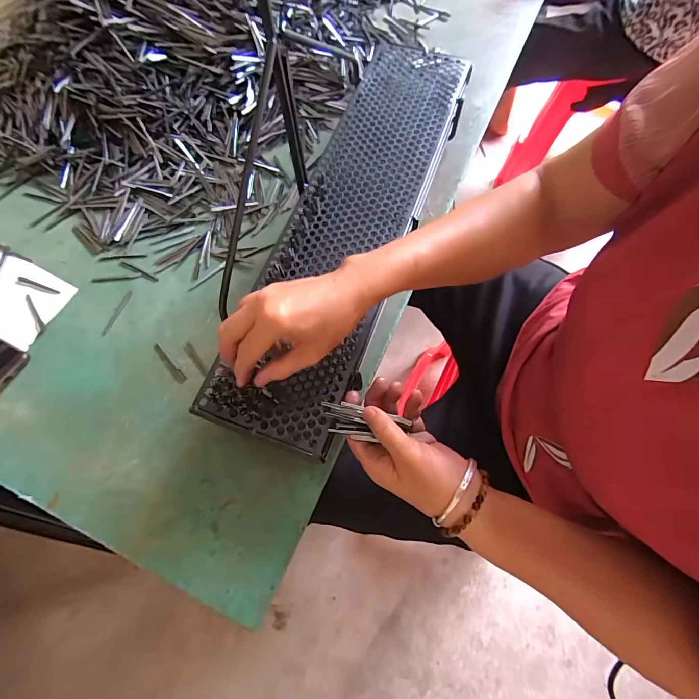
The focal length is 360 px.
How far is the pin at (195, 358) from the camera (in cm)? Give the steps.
Endpoints: (185, 343), (205, 375)
Actual span ~ 4.8 cm
Apparent span = sqrt((205 - 185)**2 + (375 - 343)**2) = 38 px
Depth = focal length * actual span / apparent span = 360 * 4.8 / 38 = 45.5 cm
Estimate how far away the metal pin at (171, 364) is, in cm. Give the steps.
Endpoints: (154, 345), (184, 383)
Actual span ~ 6.0 cm
Apparent span = sqrt((184 - 154)**2 + (383 - 345)**2) = 48 px
Depth = focal length * actual span / apparent span = 360 * 6.0 / 48 = 45.0 cm
